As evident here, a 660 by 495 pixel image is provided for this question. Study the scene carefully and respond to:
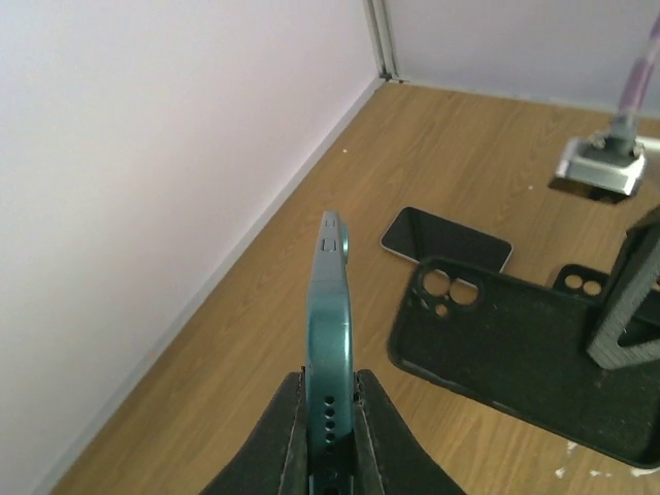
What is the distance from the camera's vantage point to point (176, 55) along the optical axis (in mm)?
441

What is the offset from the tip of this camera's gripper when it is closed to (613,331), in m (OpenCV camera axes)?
(0.151, 0.008, 0.118)

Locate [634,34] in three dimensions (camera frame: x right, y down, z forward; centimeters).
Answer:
(38.5, -27.4, 50.5)

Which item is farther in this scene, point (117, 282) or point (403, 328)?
point (117, 282)

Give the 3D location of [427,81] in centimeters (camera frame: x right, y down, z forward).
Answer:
(18.0, -30.9, 73.3)

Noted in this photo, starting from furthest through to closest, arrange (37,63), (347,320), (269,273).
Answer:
(269,273), (37,63), (347,320)

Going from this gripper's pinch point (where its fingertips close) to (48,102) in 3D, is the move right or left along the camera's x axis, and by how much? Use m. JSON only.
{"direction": "left", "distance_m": 0.253}

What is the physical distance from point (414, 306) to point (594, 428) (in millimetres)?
114

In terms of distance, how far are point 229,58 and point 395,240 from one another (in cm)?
30.5

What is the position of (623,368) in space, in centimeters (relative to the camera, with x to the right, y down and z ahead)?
(15.5, 6.1, 21.0)

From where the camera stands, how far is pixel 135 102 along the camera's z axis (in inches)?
16.66

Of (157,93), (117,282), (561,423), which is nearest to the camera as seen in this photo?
(561,423)

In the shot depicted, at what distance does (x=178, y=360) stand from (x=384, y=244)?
0.299 meters

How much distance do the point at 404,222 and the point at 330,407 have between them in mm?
463

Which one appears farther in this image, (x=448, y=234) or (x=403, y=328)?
(x=448, y=234)

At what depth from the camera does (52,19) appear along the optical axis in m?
0.343

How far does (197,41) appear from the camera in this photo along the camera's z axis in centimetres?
45.4

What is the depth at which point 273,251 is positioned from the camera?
57.1 centimetres

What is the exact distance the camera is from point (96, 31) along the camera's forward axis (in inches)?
14.63

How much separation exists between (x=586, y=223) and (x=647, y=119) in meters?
0.189

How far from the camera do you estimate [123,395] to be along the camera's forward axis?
20.13 inches

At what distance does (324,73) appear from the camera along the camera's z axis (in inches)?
25.18

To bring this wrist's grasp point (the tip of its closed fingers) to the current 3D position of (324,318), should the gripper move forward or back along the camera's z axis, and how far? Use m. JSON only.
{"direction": "back", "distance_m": 0.021}

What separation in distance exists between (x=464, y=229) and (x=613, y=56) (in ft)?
1.055

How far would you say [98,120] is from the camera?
399 millimetres

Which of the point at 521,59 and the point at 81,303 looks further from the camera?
the point at 521,59

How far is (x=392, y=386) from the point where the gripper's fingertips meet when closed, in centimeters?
34.6
